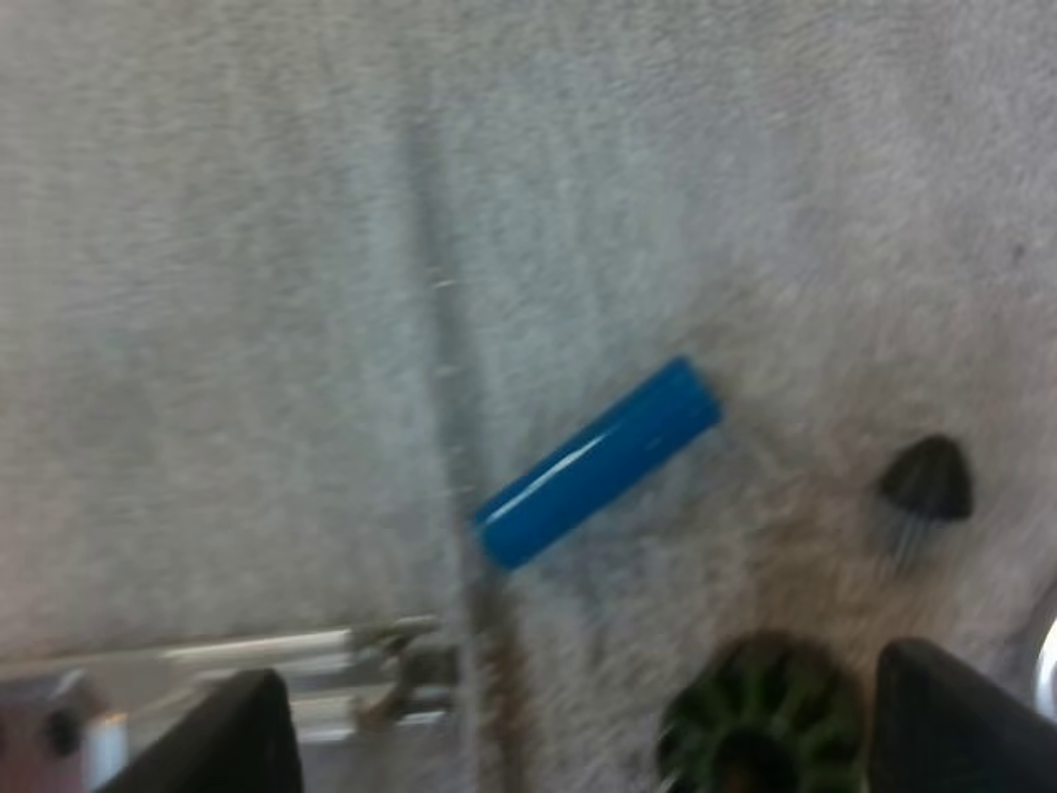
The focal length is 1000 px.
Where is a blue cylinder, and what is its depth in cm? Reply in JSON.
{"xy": [630, 441], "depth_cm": 23.5}
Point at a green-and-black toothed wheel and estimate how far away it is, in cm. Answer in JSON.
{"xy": [772, 717], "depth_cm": 19.4}
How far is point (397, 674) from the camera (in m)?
0.24
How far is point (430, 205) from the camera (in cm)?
27.1
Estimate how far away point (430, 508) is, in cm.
26.3
